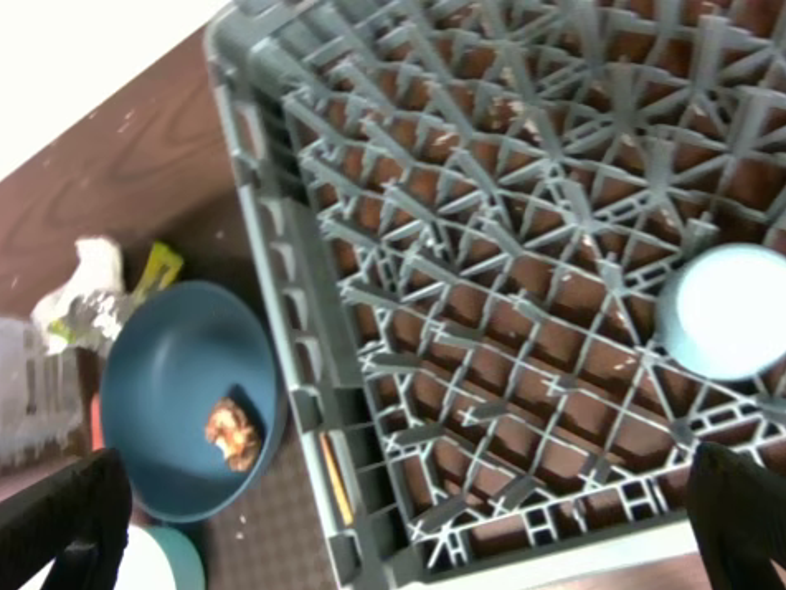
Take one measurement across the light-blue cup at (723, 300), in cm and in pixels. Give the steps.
Actual span ≈ 5.9 cm
Edge pixels: (688, 265), (779, 356)
Span in the image = √((779 − 688)² + (356 − 265)²) = 129 px
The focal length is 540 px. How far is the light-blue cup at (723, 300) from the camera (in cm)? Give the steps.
Distance = focal length × actual span / span in the image = 540 × 5.9 / 129 = 24.7 cm
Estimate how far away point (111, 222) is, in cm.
60.5
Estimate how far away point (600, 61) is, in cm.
38.9
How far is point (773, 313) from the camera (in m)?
0.248
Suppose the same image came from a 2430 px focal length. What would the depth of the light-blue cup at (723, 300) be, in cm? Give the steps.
Distance = focal length × actual span / span in the image = 2430 × 5.9 / 129 = 111.1 cm
